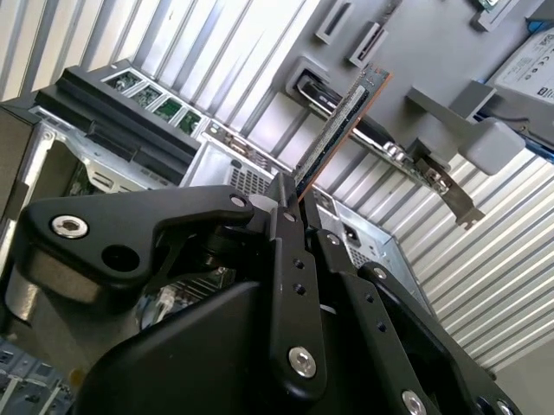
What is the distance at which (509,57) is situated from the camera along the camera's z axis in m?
0.31

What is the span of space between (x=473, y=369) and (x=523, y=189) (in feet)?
1.28

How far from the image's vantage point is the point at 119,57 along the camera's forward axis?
0.32 m

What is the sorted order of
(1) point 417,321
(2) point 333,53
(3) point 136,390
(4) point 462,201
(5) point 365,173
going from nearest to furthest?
(3) point 136,390, (1) point 417,321, (4) point 462,201, (2) point 333,53, (5) point 365,173

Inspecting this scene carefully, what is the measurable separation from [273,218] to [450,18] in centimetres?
29.4

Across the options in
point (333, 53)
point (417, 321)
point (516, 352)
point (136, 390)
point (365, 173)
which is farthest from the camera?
point (516, 352)

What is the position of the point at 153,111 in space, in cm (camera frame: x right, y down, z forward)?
(-9.9, -7.8, 27.6)

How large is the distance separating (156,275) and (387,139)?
9.43 inches

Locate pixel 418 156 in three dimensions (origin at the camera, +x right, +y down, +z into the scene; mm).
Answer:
(144, -51, 345)

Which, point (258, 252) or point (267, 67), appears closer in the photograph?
point (258, 252)

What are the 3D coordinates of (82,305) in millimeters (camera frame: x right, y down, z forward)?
(-36, 19, 64)

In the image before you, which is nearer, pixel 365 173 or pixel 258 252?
pixel 258 252

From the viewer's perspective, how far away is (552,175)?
383 millimetres

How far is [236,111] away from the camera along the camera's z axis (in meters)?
0.34

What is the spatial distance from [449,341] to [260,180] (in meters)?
0.23

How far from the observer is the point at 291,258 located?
0.304 ft

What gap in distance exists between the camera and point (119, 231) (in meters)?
0.07

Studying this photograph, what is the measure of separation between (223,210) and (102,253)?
0.04 meters

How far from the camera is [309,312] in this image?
0.250ft

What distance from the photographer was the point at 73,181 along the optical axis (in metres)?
0.37

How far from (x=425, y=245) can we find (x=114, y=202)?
422mm

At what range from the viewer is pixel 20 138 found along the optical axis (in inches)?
7.19
